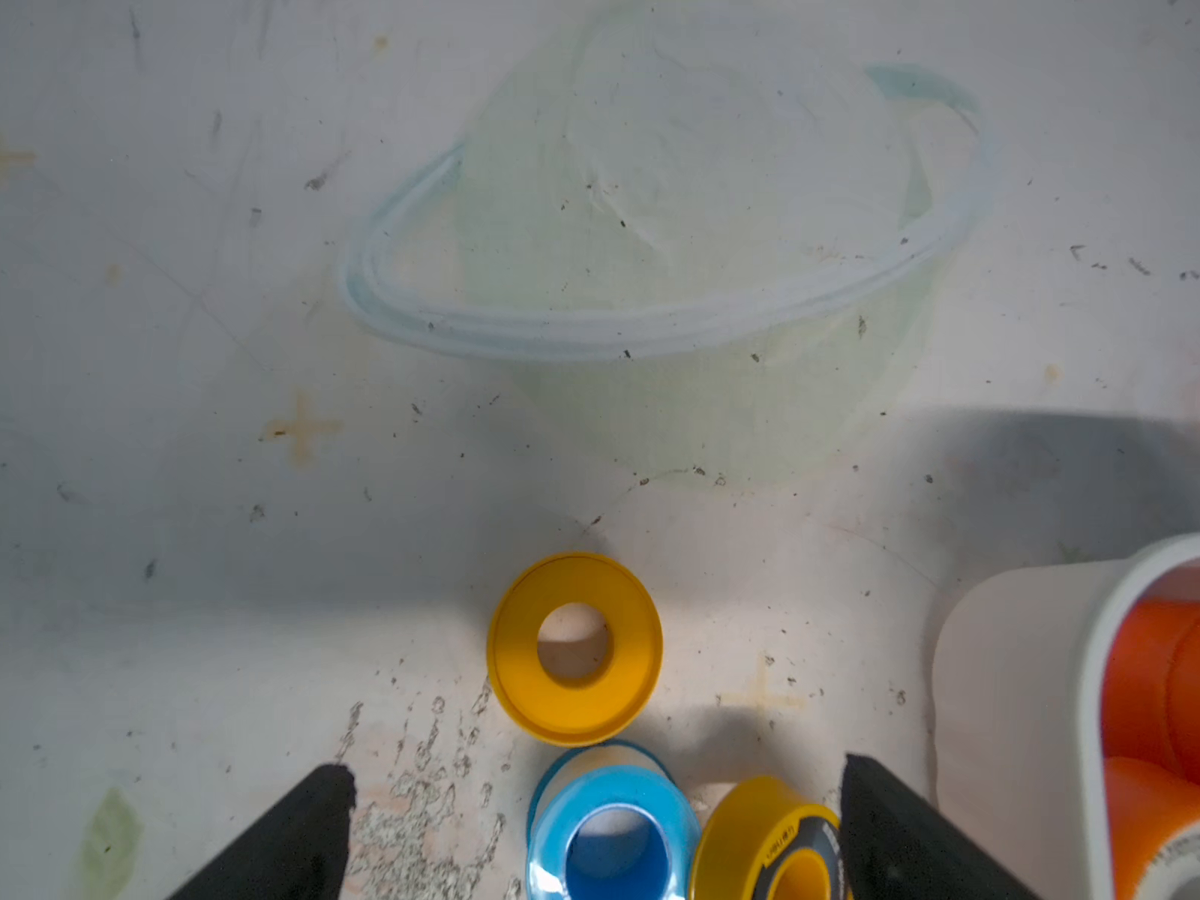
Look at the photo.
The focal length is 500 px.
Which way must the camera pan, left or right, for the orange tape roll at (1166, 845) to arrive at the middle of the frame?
right
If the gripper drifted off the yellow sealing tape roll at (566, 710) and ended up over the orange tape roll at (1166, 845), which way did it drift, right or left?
right
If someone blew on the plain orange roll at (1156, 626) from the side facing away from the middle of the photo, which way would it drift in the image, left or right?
left
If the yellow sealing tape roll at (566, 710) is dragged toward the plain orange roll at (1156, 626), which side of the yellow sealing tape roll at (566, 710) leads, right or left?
right
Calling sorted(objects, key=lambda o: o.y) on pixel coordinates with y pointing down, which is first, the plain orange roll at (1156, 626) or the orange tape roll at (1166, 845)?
the plain orange roll
